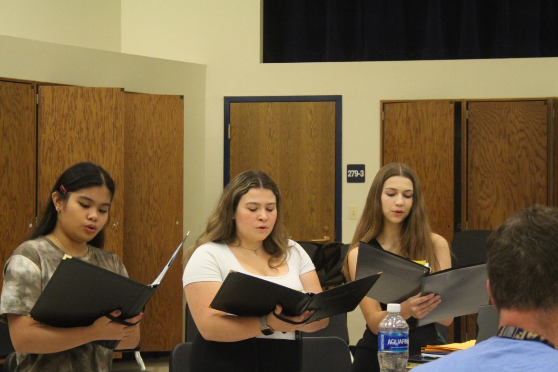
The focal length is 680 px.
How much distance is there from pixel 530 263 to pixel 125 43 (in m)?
6.12

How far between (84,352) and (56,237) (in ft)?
1.26

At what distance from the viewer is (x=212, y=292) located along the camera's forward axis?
2.26m

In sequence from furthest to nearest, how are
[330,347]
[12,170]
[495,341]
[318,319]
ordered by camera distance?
[12,170]
[330,347]
[318,319]
[495,341]

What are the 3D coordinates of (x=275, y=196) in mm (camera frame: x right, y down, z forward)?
(-13, 39, 2553)

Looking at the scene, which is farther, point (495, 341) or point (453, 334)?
point (453, 334)

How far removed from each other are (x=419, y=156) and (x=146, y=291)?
14.3 feet

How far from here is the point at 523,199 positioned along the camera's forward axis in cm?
597

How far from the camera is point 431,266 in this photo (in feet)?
9.30

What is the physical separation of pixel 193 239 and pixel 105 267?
3891 mm

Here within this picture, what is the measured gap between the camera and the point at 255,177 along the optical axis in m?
2.53

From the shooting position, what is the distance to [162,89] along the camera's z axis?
6.11 m

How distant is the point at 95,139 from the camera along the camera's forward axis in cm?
534

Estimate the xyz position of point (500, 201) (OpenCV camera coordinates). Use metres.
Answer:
(1.96, 0.14, 5.98)

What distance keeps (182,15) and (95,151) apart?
190cm

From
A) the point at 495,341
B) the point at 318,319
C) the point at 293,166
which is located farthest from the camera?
the point at 293,166

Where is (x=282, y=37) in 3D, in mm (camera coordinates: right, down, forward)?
(39, -1531, 6982)

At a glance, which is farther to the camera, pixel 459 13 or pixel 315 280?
pixel 459 13

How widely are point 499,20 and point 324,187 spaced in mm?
2498

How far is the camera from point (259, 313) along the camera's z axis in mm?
2182

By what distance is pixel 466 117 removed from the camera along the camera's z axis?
6009mm

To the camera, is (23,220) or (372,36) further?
(372,36)

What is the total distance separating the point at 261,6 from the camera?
21.4 ft
